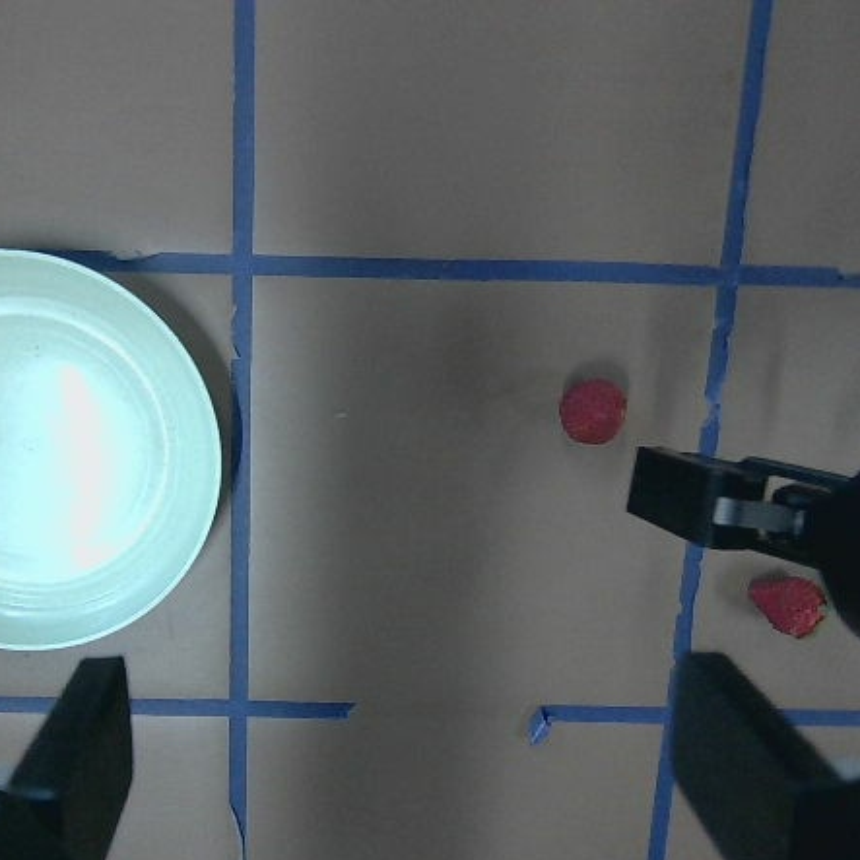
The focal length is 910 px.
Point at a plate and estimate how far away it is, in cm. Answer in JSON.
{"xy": [14, 431], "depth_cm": 45.0}
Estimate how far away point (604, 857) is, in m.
0.52
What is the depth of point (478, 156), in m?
0.42
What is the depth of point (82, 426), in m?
0.45
